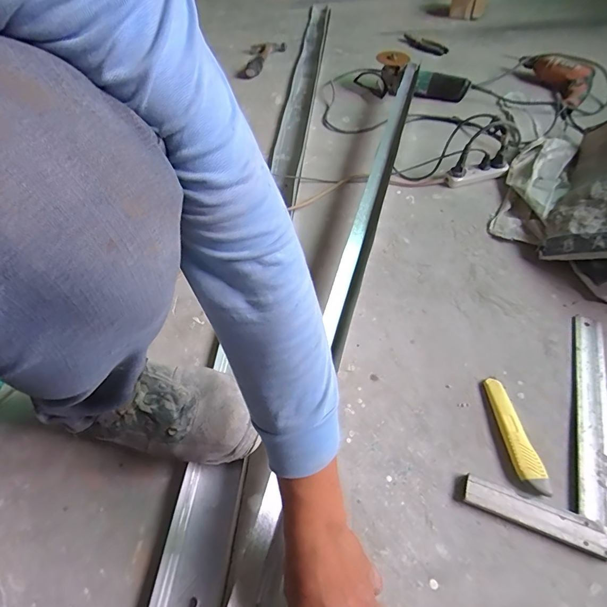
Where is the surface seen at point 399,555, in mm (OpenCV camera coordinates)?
(112, 294, 421)

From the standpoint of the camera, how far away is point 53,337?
0.584 feet

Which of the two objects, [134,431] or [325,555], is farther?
[134,431]

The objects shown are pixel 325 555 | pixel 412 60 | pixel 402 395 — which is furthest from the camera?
pixel 412 60

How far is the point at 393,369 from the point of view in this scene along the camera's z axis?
56.9cm

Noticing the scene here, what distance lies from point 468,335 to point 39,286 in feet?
1.940

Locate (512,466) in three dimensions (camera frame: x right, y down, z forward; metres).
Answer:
(0.268, 0.209, 0.464)

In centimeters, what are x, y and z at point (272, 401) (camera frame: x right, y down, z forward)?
(-2.5, 8.0, 29.5)

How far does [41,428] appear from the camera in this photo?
546 mm

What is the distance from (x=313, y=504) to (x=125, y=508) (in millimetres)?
298

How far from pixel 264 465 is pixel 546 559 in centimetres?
34.4

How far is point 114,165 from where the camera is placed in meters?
0.151

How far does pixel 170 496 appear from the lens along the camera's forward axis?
0.474 meters

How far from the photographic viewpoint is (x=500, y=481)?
17.92 inches

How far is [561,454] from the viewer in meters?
0.483

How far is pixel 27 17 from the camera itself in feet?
0.474

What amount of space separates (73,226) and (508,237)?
2.548 feet

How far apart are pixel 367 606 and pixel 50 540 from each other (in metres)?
0.392

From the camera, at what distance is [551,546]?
0.419 meters

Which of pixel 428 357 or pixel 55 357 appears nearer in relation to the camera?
pixel 55 357

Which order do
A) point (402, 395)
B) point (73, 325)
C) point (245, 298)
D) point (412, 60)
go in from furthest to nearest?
point (412, 60)
point (402, 395)
point (245, 298)
point (73, 325)

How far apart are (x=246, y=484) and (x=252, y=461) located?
29 mm

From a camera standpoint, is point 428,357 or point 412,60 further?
point 412,60
